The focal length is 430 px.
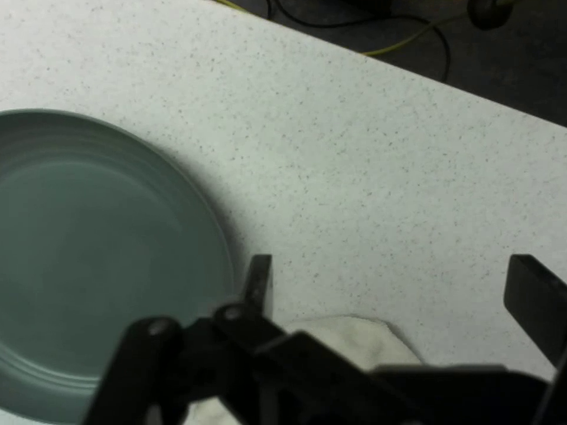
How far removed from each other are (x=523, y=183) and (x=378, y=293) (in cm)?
14.0

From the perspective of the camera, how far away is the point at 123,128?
32.6 cm

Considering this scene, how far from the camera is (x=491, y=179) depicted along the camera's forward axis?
1.061ft

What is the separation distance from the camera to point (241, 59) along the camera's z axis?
31.0cm

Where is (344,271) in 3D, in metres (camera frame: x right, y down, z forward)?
(0.050, 0.048, 0.348)

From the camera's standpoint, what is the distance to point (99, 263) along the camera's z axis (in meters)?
0.350

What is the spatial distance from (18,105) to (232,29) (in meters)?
0.166

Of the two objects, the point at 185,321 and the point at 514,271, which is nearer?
the point at 514,271

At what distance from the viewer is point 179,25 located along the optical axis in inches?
12.03

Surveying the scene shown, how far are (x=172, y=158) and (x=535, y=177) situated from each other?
0.904 feet

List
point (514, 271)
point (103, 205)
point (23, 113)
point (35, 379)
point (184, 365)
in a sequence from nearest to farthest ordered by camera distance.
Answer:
point (184, 365) → point (514, 271) → point (23, 113) → point (103, 205) → point (35, 379)

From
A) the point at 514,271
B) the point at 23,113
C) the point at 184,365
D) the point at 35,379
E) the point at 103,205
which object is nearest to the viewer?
the point at 184,365

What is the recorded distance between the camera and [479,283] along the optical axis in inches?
13.62

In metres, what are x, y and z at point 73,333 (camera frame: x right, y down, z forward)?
(-0.173, 0.100, 0.367)

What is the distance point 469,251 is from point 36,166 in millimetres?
338

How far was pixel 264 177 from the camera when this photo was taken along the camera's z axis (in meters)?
0.331

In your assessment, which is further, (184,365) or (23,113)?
(23,113)

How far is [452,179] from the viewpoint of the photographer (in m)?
0.325

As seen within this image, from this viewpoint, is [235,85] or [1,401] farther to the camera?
[1,401]

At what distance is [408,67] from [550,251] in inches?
33.42

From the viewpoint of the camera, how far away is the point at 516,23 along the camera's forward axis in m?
1.046

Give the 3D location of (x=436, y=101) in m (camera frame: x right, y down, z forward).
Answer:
(0.112, -0.081, 0.311)
